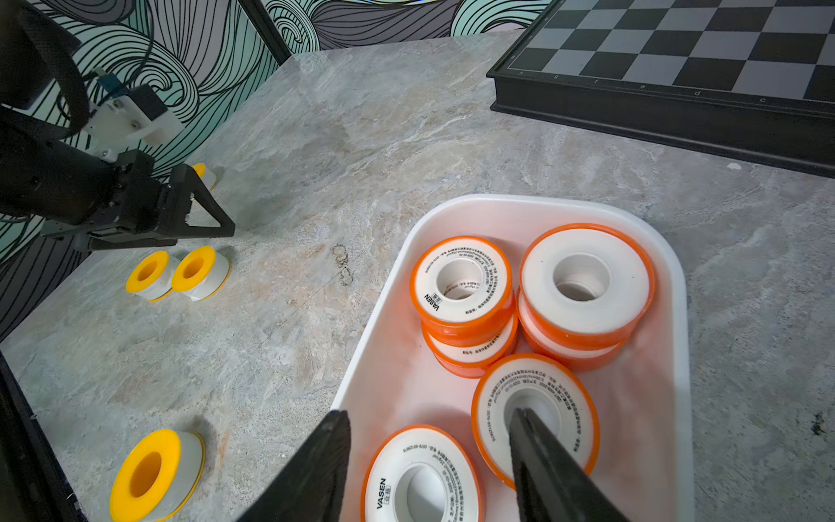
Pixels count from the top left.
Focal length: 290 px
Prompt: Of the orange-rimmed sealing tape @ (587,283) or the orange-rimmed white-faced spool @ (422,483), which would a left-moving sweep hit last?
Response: The orange-rimmed white-faced spool.

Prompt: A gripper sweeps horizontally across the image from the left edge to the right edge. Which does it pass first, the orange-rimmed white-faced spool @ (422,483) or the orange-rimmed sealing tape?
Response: The orange-rimmed white-faced spool.

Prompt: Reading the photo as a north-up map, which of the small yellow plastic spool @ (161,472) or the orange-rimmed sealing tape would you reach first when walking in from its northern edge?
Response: The orange-rimmed sealing tape.

